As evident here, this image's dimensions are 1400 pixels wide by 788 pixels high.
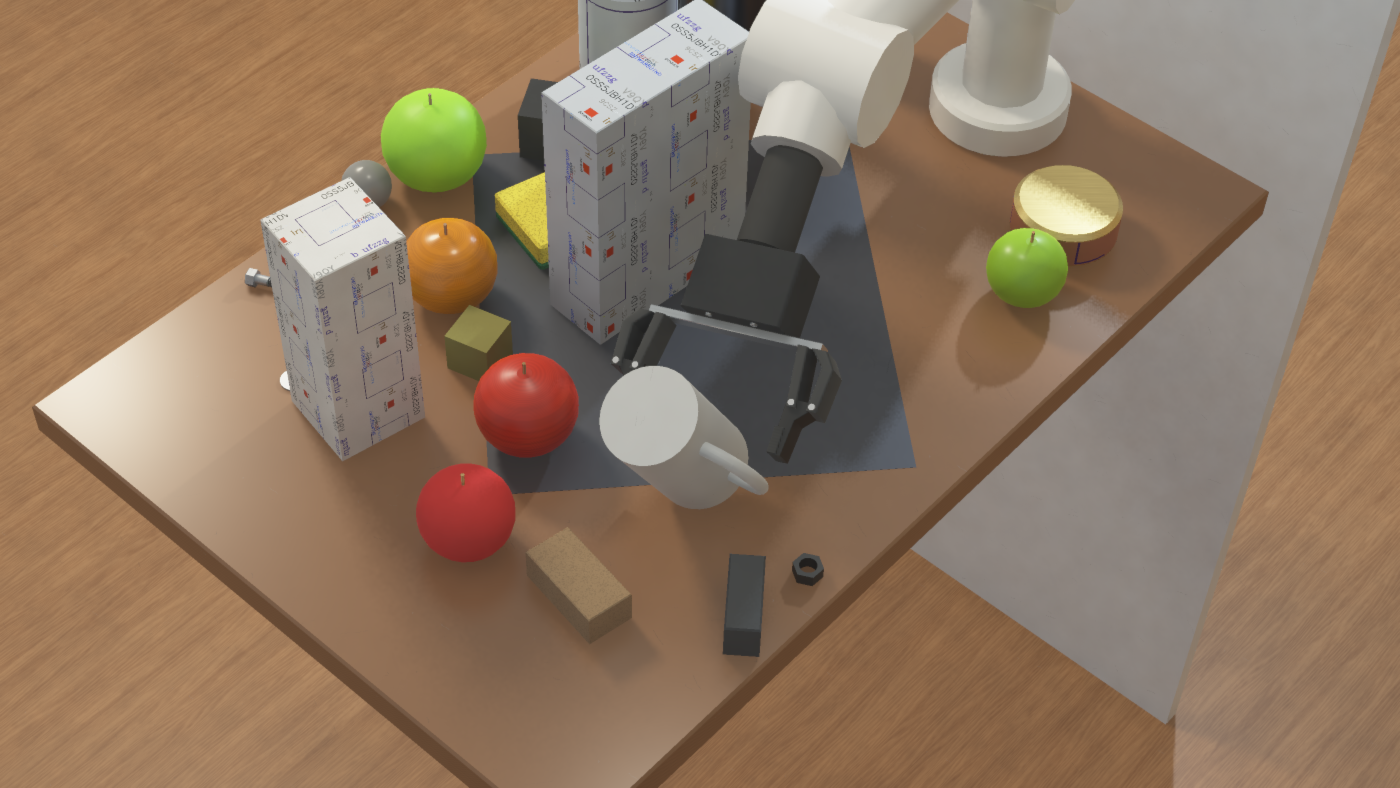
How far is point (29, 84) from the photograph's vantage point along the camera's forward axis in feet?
10.672

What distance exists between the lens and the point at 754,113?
1900 millimetres

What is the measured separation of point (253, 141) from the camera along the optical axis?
3.185m

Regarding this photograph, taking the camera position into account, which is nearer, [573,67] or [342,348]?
[342,348]

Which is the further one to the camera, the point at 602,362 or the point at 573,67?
the point at 573,67

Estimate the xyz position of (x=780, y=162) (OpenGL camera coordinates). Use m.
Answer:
(0.055, 0.159, -1.585)

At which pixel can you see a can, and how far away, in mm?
(1070, 210), 1782 mm

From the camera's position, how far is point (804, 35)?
1.583 metres

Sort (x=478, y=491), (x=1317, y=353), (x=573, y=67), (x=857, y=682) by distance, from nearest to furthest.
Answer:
(x=478, y=491), (x=573, y=67), (x=857, y=682), (x=1317, y=353)

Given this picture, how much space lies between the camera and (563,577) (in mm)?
1550

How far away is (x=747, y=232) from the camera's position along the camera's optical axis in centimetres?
157.9

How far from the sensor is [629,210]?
1.649m

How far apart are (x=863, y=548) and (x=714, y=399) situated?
0.171 meters

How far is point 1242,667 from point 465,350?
1.292 metres

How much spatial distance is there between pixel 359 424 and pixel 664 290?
263mm

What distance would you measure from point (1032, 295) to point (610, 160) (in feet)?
1.149

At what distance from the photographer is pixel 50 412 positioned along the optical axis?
1673 mm

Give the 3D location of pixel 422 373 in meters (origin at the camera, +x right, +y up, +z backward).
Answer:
(-0.206, 0.015, -1.705)

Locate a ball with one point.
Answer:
(371, 180)
